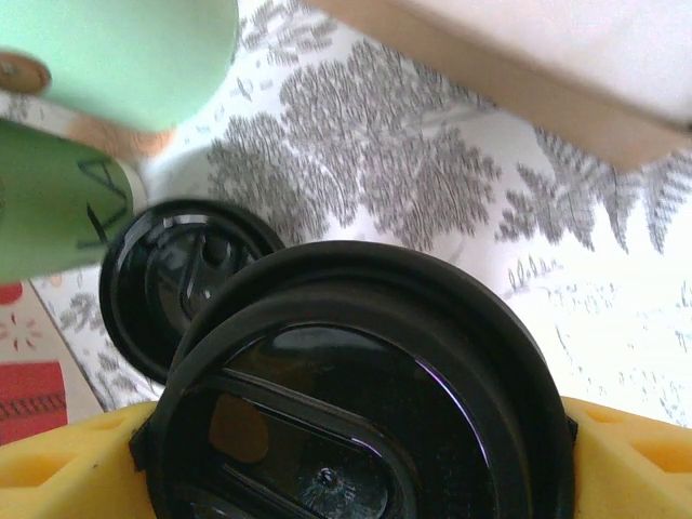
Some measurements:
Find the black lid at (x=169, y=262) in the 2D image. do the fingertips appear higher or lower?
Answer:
lower
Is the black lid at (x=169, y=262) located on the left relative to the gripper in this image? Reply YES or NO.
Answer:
YES
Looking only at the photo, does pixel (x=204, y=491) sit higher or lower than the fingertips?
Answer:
lower
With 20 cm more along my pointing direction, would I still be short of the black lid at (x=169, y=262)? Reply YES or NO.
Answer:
NO
